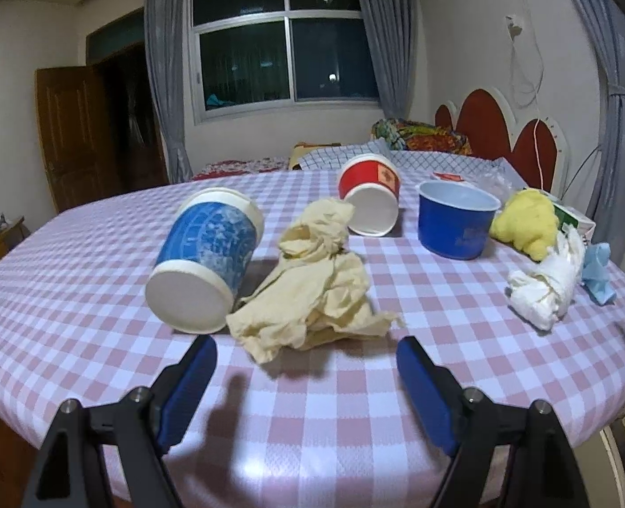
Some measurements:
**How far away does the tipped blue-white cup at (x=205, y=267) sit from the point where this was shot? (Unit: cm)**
13

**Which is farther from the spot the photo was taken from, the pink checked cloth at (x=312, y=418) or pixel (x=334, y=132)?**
pixel (x=334, y=132)

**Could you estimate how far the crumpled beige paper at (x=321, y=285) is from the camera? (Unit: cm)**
14

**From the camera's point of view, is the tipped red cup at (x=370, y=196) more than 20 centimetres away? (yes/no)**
Yes

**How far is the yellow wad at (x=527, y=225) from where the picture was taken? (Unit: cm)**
21

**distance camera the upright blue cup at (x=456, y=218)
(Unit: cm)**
20

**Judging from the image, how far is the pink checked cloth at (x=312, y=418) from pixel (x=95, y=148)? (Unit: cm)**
287

